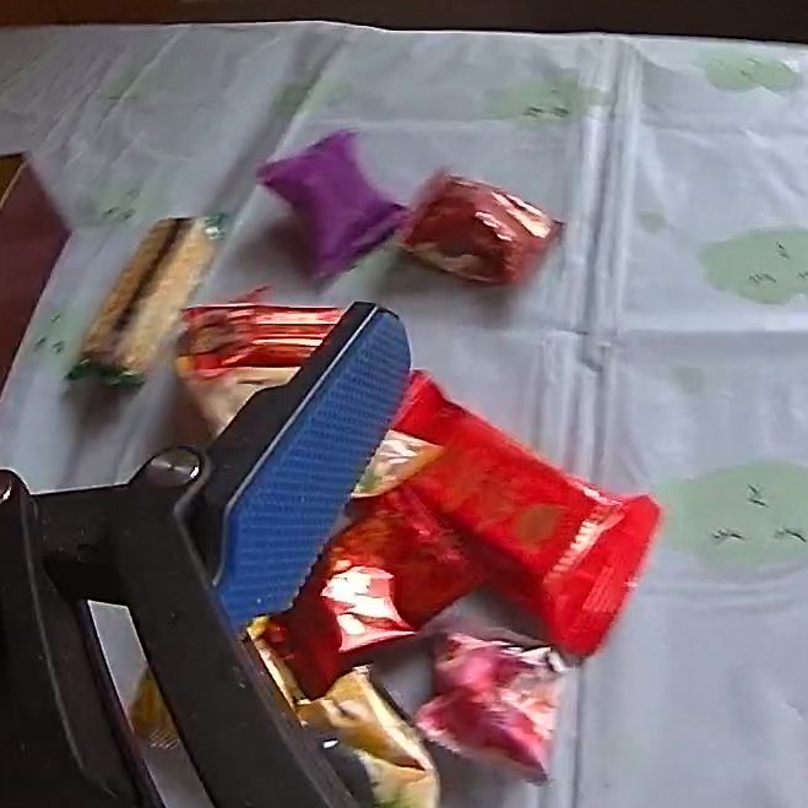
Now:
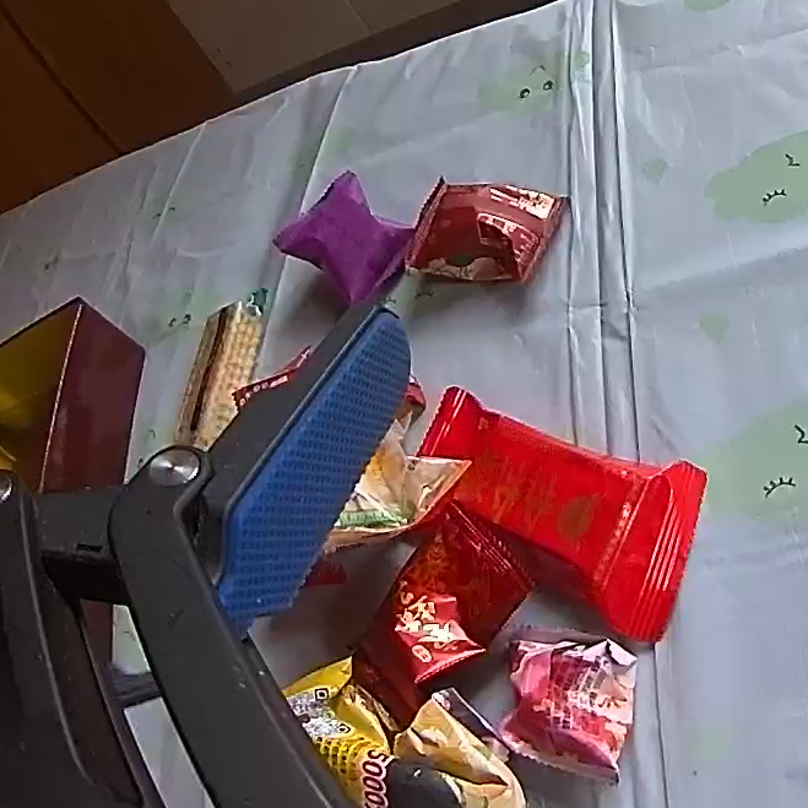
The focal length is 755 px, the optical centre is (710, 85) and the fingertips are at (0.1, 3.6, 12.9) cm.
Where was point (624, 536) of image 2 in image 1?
[578, 552]
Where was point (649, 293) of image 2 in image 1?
[630, 333]
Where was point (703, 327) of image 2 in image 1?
[678, 377]
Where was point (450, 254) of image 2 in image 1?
[440, 242]
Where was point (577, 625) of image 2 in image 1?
[510, 625]
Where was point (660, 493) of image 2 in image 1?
[617, 520]
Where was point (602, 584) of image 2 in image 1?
[549, 593]
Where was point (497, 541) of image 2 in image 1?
[446, 530]
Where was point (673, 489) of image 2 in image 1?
[630, 519]
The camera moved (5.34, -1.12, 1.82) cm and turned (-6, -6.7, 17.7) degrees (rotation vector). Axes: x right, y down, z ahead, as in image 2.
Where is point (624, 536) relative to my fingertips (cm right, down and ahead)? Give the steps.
Same point in image 1: (578, 552)
Lens distortion: too large to triangulate
Depth: about 20.0 cm
Right of the camera: about -2.6 cm
Down from the camera: about 13.8 cm
From the fingertips = (right, down, depth) - fingertips = (-2.6, 13.8, 20.0) - (0.1, 3.6, 12.9) = (-2.7, 10.2, 7.1) cm
Would closing now pinch that exact spot? no
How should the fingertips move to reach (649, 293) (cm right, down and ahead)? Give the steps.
Same point in image 1: (630, 333)
Lens distortion: small
With the camera's turn undone = (630, 333) rotated by (6, 6.7, -17.7) degrees = (783, 248)
Parallax in x = 783 - 649 = 134 px
Pixels from centre = 783 - 710 = 73 px
Depth = (focal length * move right - pixels from centre * move ahead) / parallax = (755 * 5.34 - 73 * 1.82) / 134 = (4031.7 - 132.86) / 134 = 3898.84 / 134 = 29.1 cm
Right of the camera: about -2.4 cm
Down from the camera: about 8.3 cm
From the fingertips = (right, down, depth) - fingertips = (-2.4, 8.3, 29.1) - (0.1, 3.6, 12.9) = (-2.5, 4.7, 16.2) cm
Would closing now pinch that exact spot? no
